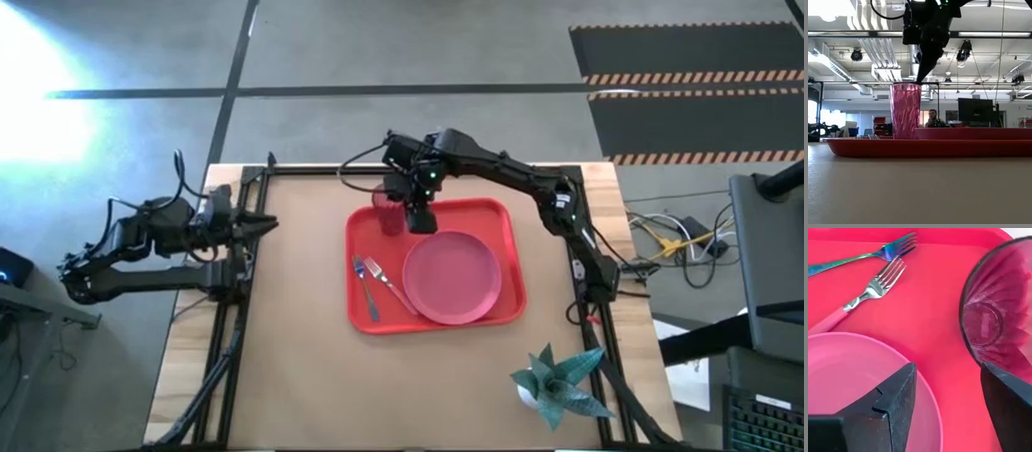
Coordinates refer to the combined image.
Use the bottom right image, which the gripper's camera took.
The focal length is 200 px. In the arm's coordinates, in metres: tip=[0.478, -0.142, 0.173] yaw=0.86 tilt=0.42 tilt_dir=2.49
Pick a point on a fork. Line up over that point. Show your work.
Fork: pixel (845, 307)
Spot straight below the gripper: (945, 360)
Error right in the image ≈ -0.134 m
Error up in the image ≈ 0.071 m
Image right, in the arm's axes = (cos(yaw), sin(yaw)) = (cos(0.86), sin(0.86)) = (0.652, 0.758)
Image up, in the arm's axes = (-sin(yaw), cos(yaw)) = (-0.758, 0.652)
Move = error right * image right + error up * image up = -0.134 * (0.652, 0.758) + 0.071 * (-0.758, 0.652) = (-0.141, -0.055) m
Goal = tip + move = (0.478, -0.142) + (-0.141, -0.055) = (0.337, -0.197) m
Distance to move = sqrt((-0.141)^2 + (-0.055)^2) = 0.151 m
Lined up before the move (within 0.02 m)? 0.151 >= 0.02, so no
